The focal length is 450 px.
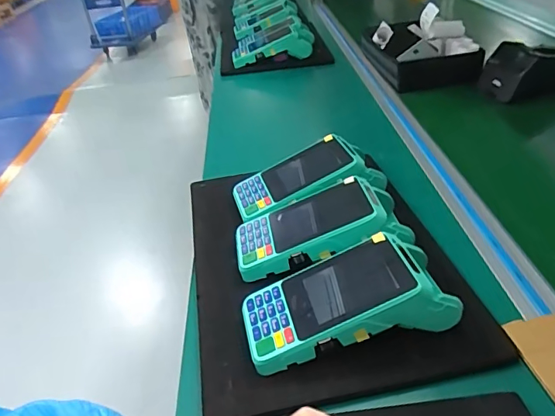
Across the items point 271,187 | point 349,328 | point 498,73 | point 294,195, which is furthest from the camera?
point 498,73

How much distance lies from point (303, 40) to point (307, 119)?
0.177m

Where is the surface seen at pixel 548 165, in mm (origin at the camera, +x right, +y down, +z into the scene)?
(487, -76, 816)

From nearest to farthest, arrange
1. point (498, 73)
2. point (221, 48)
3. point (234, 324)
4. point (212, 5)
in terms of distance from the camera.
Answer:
point (234, 324) → point (498, 73) → point (221, 48) → point (212, 5)

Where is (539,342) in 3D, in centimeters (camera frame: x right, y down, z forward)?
(21.1, 10.8, 36.5)

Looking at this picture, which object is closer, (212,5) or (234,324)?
(234,324)

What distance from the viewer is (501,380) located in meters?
0.346

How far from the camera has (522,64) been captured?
2.497 ft

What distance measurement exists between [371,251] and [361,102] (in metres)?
0.524

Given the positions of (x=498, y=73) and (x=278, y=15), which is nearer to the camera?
(x=498, y=73)

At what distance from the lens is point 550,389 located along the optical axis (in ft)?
1.105

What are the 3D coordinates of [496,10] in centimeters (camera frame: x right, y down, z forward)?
(74.9, -67.5, 155.3)

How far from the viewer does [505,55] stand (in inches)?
31.28

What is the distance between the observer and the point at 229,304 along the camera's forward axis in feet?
1.415

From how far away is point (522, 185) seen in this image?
2.777 ft

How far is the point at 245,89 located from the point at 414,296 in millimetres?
824

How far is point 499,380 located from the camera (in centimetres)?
34.6

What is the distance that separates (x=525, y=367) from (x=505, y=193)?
0.585 m

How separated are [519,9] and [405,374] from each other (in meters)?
1.557

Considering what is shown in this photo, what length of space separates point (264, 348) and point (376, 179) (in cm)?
25.4

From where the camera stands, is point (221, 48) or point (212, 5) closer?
point (221, 48)

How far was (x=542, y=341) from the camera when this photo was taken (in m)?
0.366

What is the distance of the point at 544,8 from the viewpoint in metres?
1.469
